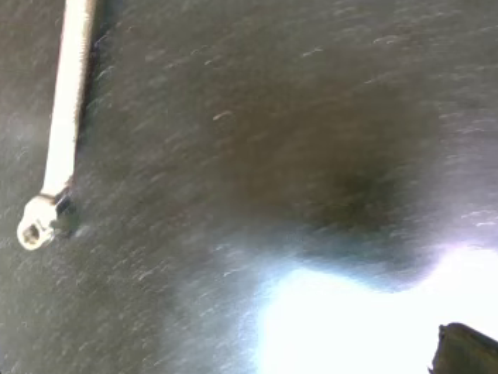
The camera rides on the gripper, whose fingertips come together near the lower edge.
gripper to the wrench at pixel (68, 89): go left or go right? Left
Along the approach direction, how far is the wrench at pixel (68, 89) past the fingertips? Roughly 17 centimeters
